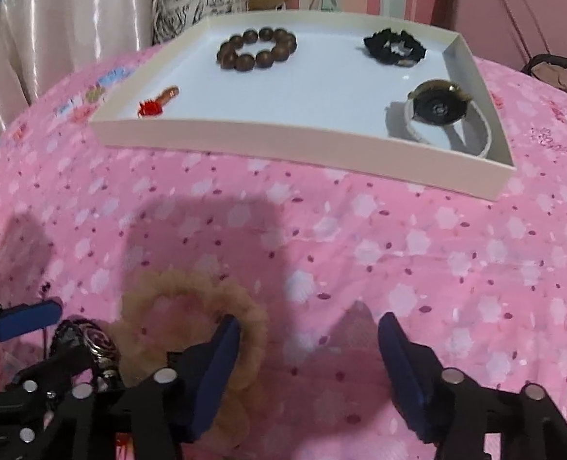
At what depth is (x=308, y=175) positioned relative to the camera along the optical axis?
190 mm

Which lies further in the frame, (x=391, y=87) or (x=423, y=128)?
(x=391, y=87)

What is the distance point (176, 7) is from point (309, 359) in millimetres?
805

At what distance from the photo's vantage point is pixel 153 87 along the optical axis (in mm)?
280

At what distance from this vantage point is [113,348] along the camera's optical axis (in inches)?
5.19

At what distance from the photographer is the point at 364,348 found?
128mm

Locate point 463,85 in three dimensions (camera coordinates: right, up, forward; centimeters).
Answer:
(17.1, 14.3, 22.6)

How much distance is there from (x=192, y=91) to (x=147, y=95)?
0.189 ft

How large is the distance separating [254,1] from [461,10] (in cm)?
62.5

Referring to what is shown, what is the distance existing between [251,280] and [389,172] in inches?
4.19

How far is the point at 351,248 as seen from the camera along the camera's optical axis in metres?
0.157

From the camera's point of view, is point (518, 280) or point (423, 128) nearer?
point (518, 280)

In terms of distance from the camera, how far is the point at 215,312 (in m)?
0.145

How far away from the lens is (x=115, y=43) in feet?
1.582

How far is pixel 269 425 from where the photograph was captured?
112 millimetres

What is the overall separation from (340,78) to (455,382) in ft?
0.862

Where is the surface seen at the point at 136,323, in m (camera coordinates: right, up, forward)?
(-0.082, -0.050, 0.146)

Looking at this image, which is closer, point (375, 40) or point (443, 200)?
point (443, 200)

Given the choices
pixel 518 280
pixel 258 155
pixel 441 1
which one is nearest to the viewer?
pixel 518 280

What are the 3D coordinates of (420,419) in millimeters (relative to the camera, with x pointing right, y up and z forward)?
(35, -50, 61)

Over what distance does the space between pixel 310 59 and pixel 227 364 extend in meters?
0.292

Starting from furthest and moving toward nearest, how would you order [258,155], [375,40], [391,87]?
1. [375,40]
2. [391,87]
3. [258,155]

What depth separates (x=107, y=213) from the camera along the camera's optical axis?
19.3 centimetres
